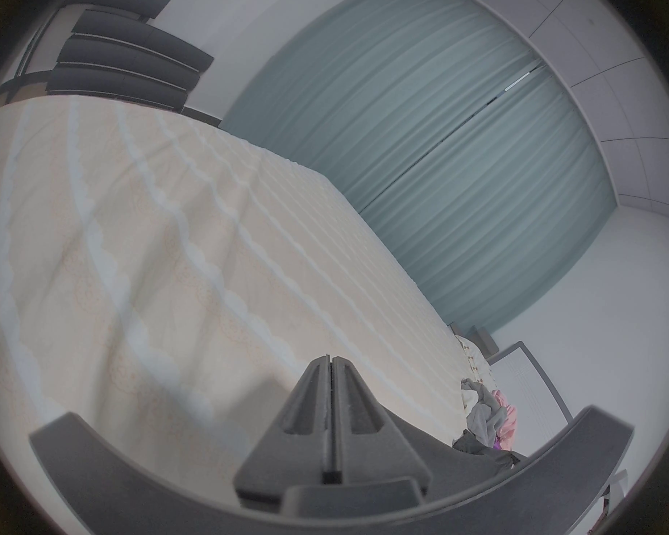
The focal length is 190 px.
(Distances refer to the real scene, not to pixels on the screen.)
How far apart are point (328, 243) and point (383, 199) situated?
44.69 inches

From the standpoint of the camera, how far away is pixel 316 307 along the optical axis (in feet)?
0.77

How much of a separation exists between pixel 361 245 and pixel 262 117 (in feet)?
5.62

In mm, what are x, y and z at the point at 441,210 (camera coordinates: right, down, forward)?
(825, -433, 1292)

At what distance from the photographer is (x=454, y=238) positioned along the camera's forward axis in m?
1.33

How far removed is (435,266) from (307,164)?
1.34 metres

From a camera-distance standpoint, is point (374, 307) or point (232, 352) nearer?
point (232, 352)

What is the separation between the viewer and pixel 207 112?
128.4cm

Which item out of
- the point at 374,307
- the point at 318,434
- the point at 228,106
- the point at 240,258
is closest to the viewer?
the point at 318,434

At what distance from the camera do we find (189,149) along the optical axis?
21.5cm

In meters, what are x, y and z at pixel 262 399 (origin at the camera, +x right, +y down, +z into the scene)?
(-0.051, 0.095, 0.113)

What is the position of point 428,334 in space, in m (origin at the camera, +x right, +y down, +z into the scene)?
(0.332, 0.238, 0.604)

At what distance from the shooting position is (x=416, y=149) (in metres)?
1.21

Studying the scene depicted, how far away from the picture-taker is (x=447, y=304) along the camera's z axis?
149.6cm

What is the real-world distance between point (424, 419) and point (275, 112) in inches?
83.50

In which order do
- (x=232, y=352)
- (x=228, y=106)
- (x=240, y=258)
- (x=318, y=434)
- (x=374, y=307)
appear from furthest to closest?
(x=228, y=106)
(x=374, y=307)
(x=240, y=258)
(x=232, y=352)
(x=318, y=434)

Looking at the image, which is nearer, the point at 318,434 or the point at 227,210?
the point at 318,434

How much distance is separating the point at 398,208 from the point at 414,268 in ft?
1.64

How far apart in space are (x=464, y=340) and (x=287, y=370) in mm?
1596

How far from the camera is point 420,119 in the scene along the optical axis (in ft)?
3.70

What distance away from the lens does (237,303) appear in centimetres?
14.9

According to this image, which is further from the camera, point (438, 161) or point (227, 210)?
point (438, 161)

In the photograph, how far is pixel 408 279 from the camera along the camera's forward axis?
1058 mm
